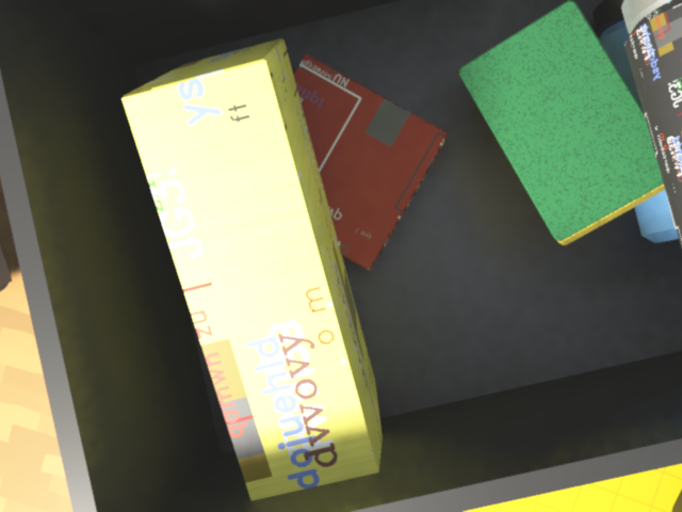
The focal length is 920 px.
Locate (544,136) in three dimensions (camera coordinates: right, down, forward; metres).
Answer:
(0.104, -0.061, 0.471)

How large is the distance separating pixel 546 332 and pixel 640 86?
0.17 metres

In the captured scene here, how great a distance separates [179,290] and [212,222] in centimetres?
19.4

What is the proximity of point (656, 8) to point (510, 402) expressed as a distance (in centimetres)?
21.5

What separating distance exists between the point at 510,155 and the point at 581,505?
0.22 meters

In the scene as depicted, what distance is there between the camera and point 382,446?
0.46 m

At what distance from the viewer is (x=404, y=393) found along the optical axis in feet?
1.81

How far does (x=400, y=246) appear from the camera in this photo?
0.55 meters

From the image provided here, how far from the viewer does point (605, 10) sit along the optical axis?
0.51 meters

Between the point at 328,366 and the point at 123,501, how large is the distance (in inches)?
3.89

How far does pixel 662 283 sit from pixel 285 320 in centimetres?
27.2

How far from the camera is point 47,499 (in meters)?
0.57

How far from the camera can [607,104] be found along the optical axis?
462 millimetres

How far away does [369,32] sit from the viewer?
55.9cm

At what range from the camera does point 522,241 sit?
1.805 feet

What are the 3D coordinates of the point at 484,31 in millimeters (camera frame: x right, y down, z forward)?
(86, -135, 555)

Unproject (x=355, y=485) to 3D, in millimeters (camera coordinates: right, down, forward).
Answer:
(6, 94, 379)

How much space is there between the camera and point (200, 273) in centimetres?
36.9
